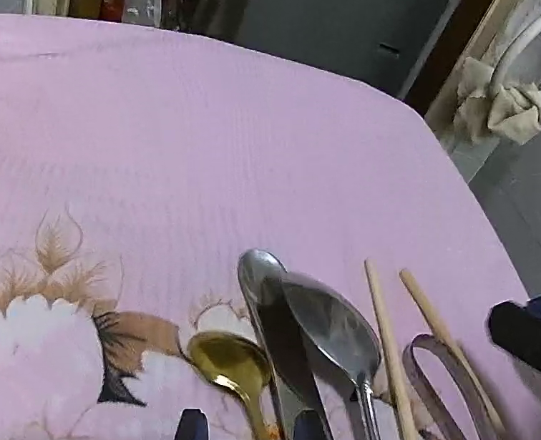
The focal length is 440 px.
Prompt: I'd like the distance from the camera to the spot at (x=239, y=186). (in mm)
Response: 203 mm.

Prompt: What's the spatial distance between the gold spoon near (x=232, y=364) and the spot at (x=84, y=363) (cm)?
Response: 4.7 cm.

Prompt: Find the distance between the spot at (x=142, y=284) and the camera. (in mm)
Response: 143 mm.

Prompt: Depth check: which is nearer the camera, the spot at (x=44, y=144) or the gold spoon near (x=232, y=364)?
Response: The gold spoon near (x=232, y=364).

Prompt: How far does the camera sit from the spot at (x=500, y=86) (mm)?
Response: 601 mm.

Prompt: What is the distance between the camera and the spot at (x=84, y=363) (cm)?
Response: 11.3 cm.

